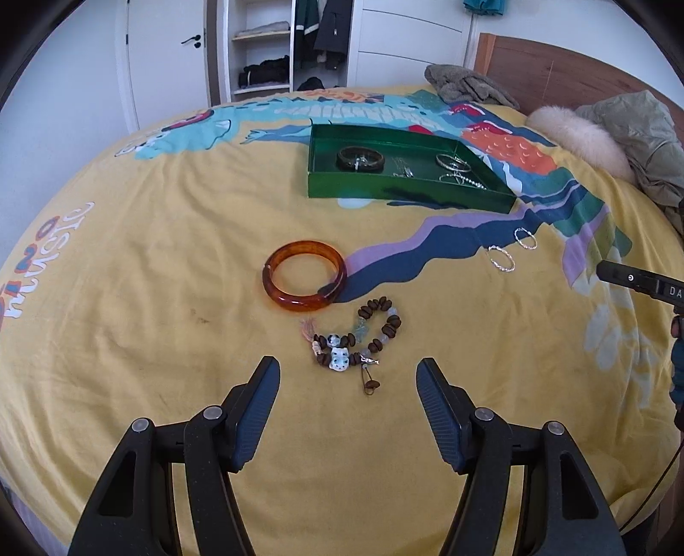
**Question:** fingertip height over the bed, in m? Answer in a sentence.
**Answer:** The tool tip's height over the bed is 0.051m.

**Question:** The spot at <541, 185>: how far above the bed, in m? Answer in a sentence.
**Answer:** Relative to the bed, the height of the spot at <541, 185> is 0.024m.

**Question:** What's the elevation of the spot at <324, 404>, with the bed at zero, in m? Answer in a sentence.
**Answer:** Measured up from the bed, the spot at <324, 404> is at 0.000m.

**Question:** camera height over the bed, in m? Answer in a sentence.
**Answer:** The camera is 0.175m above the bed.

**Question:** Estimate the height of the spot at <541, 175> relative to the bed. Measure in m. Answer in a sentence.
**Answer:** Relative to the bed, the height of the spot at <541, 175> is 0.035m.

